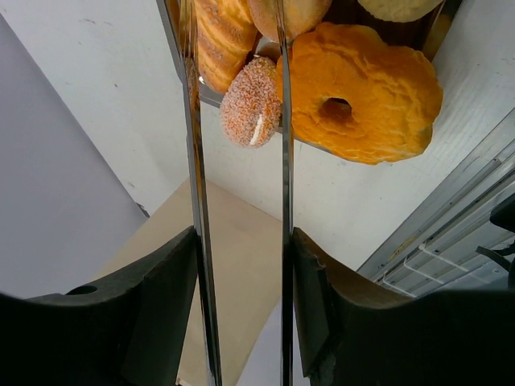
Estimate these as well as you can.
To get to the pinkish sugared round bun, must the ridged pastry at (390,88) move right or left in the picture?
Left.
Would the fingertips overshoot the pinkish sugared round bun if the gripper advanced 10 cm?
No.
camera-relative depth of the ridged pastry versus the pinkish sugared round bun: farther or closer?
Closer.
